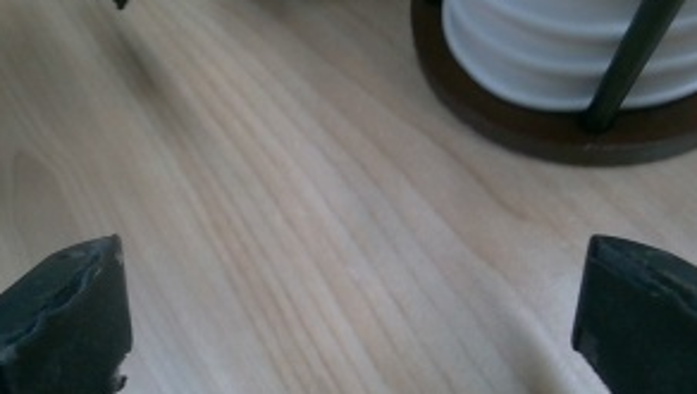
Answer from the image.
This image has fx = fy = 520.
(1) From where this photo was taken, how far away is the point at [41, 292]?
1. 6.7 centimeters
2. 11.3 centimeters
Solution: 1.
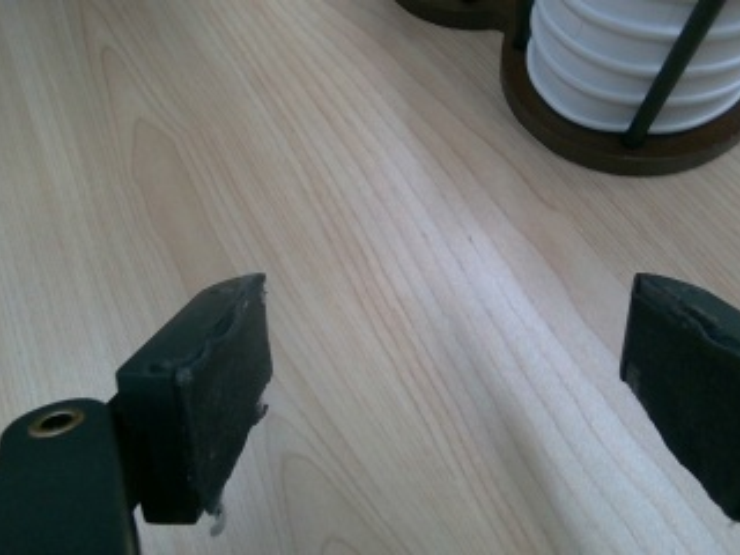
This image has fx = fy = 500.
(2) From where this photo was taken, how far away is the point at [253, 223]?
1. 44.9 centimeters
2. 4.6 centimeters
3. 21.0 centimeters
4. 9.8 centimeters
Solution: 3.
